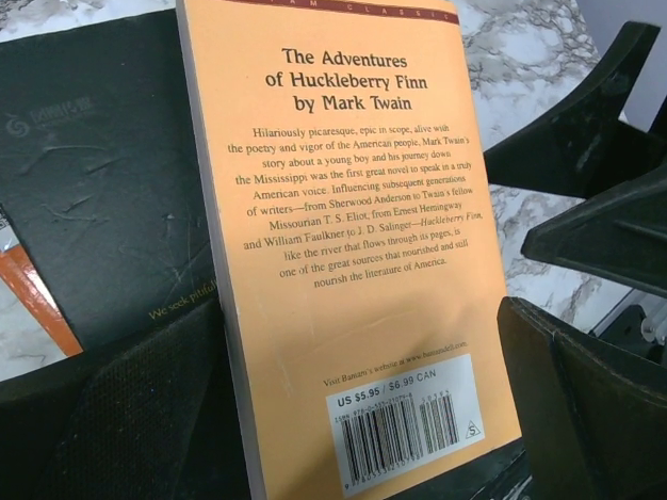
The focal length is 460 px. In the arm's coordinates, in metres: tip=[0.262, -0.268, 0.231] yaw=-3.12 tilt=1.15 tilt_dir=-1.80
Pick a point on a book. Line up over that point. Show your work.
Book: at (353, 227)
Going straight down, the gripper lands at: (356, 307)
Gap right in the image ≈ -0.002 m
Gap up in the image ≈ 0.026 m
Image right, in the arm's axes = (cos(yaw), sin(yaw)) = (cos(-3.12), sin(-3.12)) = (-1.000, -0.022)
Image up, in the arm's axes = (-sin(yaw), cos(yaw)) = (0.022, -1.000)
Move = gap right × image right + gap up × image up = -0.002 × (-1.000, -0.022) + 0.026 × (0.022, -1.000) = (0.003, -0.026) m
New position = tip + move = (0.262, -0.268) + (0.003, -0.026) = (0.265, -0.294) m
Length of the move = √(0.003² + (-0.026)²) = 0.026 m
Already lined up (within 0.02 m)? 0.026 ≥ 0.02, so no
